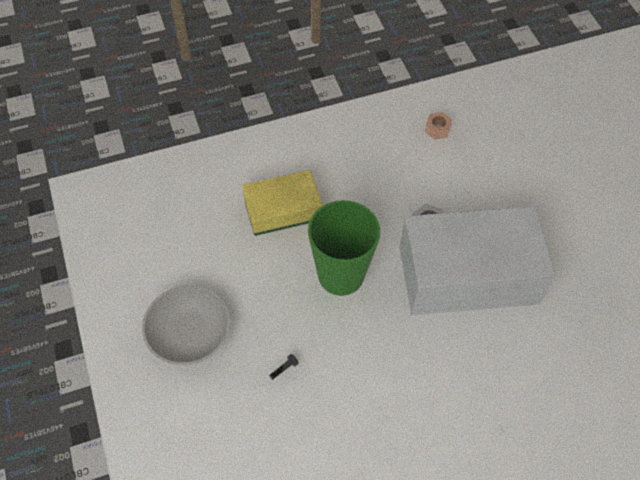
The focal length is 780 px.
dist the nut at column 436, row 130 to the bowl at column 185, row 325 (cm): 42.4
camera-to-cup at column 343, row 241 distance (cm): 93.7
the bowl at column 185, row 325 depth (from camera) (cm): 90.9
distance camera to the bolt at column 284, row 366 (cm): 87.5
farther of the spot at pixel column 202, row 391 and the nut at column 436, row 130: nut at column 436, row 130
lens-to-spot at pixel column 420, row 95 distance (cm): 110.2
depth of the spot at pixel column 282, row 105 (cm): 214.4
